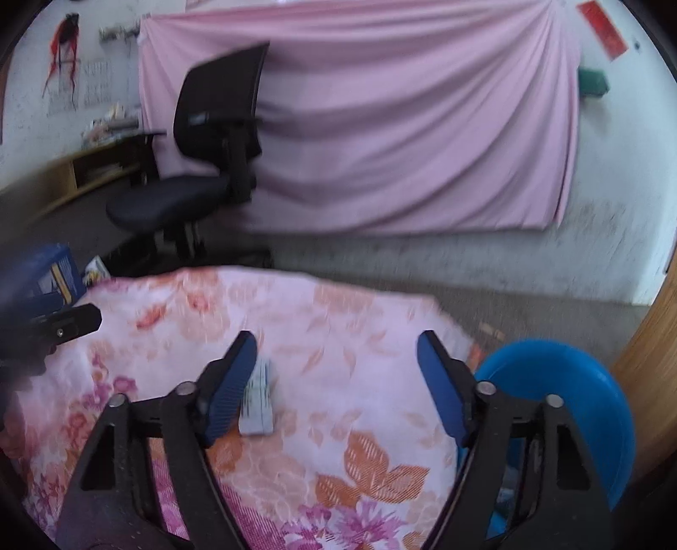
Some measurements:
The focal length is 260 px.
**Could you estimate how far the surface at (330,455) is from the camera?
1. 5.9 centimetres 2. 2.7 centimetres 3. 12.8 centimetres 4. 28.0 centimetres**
3

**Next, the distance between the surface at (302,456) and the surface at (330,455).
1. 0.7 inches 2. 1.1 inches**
1

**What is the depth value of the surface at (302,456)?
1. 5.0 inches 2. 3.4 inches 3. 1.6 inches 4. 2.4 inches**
1

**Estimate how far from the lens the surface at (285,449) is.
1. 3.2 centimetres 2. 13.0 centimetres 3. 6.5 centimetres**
2

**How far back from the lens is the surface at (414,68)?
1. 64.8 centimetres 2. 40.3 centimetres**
1

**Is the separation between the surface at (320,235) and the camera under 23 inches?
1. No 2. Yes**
1

